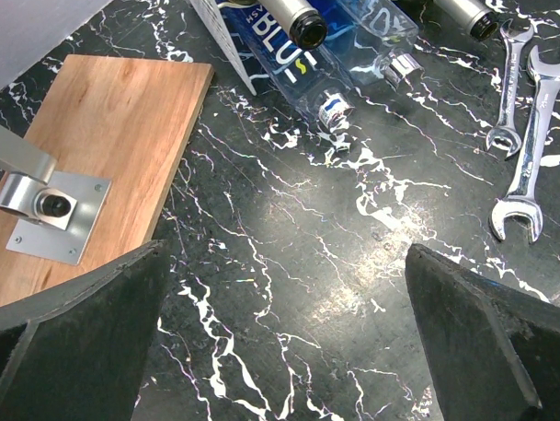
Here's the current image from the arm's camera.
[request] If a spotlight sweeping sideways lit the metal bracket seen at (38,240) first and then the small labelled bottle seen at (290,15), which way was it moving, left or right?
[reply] right
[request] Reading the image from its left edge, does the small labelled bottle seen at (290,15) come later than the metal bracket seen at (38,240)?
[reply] yes
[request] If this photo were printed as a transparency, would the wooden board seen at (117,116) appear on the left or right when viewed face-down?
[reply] right
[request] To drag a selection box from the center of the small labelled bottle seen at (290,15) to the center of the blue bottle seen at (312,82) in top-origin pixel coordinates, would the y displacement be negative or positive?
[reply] positive
